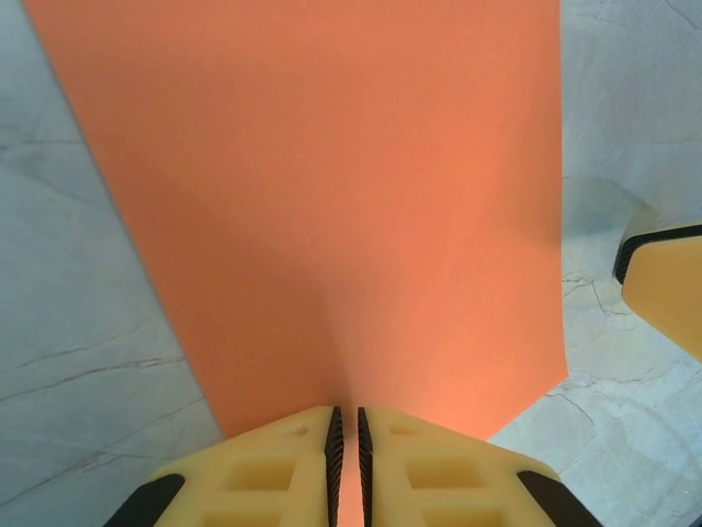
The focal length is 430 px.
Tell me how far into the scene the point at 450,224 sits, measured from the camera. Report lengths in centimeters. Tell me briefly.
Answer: The point at 450,224 lies at roughly 9.7 centimeters from the camera.
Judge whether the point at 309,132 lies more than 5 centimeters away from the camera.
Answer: yes
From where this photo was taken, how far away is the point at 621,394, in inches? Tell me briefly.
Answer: The range from the camera to the point at 621,394 is 6.2 inches.
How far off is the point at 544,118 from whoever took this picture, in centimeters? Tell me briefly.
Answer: From the viewpoint of this photo, the point at 544,118 is 10.5 centimeters away.
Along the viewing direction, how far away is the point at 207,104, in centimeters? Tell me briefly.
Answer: The point at 207,104 lies at roughly 6.7 centimeters from the camera.
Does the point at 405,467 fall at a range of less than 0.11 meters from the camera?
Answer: yes
